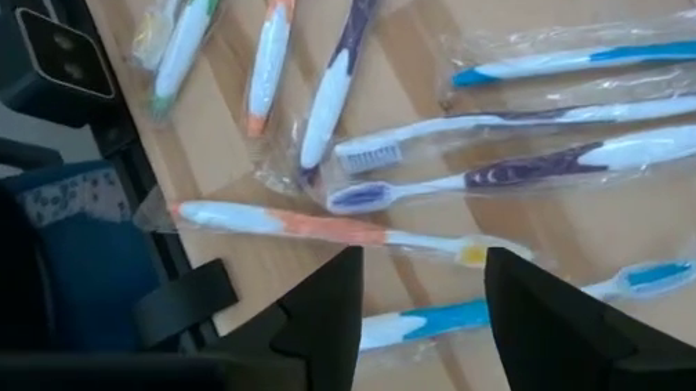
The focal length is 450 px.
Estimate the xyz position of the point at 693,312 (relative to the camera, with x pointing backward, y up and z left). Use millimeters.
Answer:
(-176, -49, -145)

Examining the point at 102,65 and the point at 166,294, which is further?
the point at 102,65

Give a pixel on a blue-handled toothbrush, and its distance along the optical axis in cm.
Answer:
[459,317], 19.6 cm

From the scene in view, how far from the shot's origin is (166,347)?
23.9cm

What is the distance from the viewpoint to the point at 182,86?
0.25 metres

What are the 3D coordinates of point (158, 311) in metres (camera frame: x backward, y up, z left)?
(-0.234, -0.058, 0.095)

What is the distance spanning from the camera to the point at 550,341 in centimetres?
7.2

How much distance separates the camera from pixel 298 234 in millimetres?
222

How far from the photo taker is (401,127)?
0.21 metres

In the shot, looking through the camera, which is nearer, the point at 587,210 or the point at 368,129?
the point at 587,210

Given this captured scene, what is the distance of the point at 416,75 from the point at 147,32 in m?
0.15

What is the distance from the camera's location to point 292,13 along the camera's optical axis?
0.779 feet

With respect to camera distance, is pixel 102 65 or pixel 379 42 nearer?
pixel 379 42

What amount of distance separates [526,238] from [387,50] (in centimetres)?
11.4

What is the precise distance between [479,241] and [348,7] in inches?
5.32

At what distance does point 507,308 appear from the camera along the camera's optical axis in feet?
0.29

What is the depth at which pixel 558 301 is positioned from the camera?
0.240 ft

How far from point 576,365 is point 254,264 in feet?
0.61
